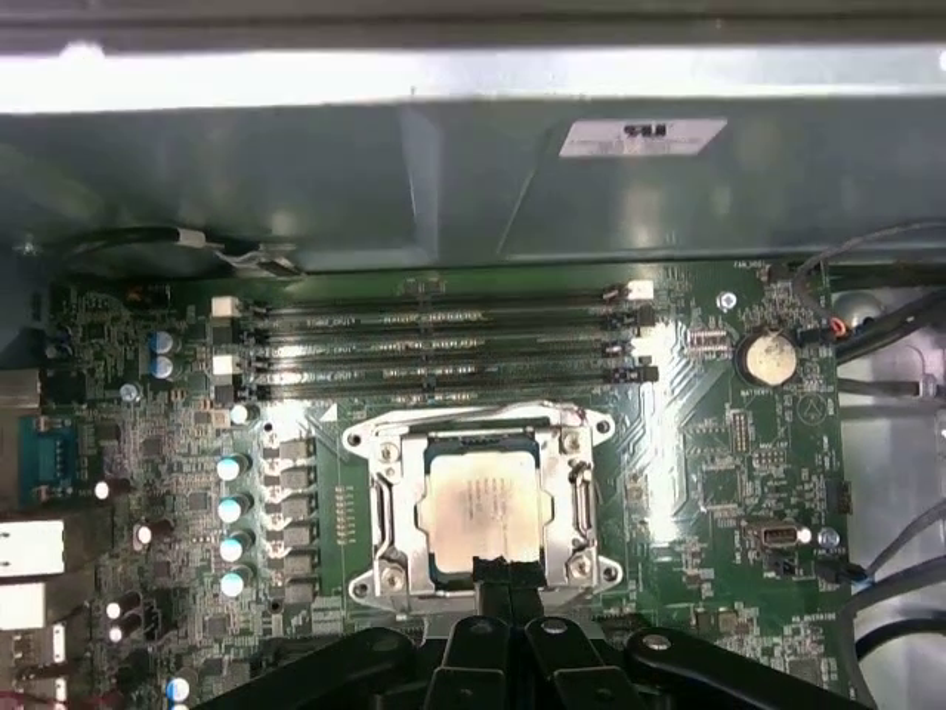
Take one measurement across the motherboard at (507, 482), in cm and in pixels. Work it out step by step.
Real size ~ 31.0 cm
Opposite edges: (16, 492), (843, 476)
Size in the image = sqrt((843 - 16)**2 + (492 - 476)**2) = 827 px
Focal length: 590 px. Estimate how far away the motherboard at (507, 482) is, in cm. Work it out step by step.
Depth = focal length * real size / size in the image = 590 * 31.0 / 827 = 22.1 cm
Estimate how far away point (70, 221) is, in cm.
15.5
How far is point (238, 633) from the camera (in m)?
0.217
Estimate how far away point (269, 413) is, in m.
0.221
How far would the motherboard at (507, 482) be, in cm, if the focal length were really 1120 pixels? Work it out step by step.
Depth = focal length * real size / size in the image = 1120 * 31.0 / 827 = 42.0 cm
